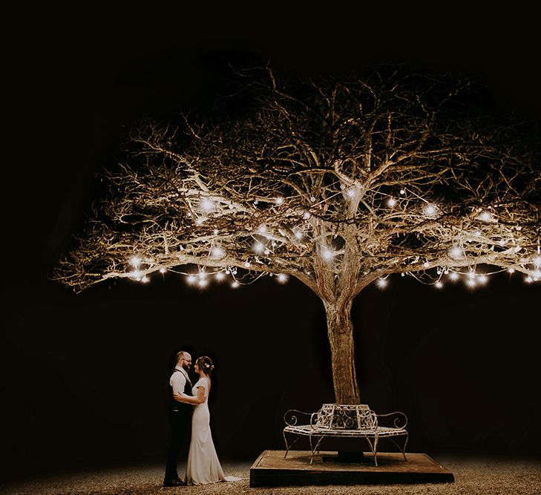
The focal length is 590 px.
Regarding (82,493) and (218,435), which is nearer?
(82,493)

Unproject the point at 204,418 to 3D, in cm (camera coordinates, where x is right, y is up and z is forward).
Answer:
(-78, -202, 693)

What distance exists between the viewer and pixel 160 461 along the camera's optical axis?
29.7ft

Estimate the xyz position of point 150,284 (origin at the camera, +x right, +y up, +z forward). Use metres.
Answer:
(-2.13, -0.66, 10.39)

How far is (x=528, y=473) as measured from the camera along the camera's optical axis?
305 inches

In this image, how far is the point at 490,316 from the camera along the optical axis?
1027cm

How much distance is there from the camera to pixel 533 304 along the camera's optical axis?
33.6 feet

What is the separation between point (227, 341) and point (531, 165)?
231 inches

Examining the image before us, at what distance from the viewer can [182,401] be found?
6.87m

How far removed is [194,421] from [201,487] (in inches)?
29.1

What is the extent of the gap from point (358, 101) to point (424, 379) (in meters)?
5.62

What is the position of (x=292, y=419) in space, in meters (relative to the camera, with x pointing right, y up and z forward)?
(0.39, -3.02, 10.29)

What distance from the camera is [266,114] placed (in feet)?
24.2

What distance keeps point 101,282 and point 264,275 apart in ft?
9.41

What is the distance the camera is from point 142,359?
1012 cm

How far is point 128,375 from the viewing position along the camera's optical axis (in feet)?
32.9

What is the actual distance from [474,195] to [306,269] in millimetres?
2433

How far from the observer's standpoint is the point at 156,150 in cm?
741

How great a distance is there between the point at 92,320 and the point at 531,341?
7.51 meters

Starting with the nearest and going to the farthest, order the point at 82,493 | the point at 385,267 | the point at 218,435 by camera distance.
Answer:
the point at 82,493 < the point at 385,267 < the point at 218,435

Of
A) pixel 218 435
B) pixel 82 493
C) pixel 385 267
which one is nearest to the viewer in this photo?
pixel 82 493

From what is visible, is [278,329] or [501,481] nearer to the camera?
[501,481]

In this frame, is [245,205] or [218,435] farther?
[218,435]
